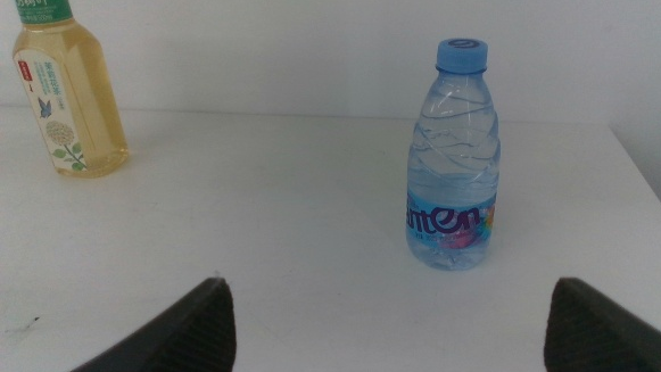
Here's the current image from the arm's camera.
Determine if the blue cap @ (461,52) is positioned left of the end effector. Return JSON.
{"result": false}
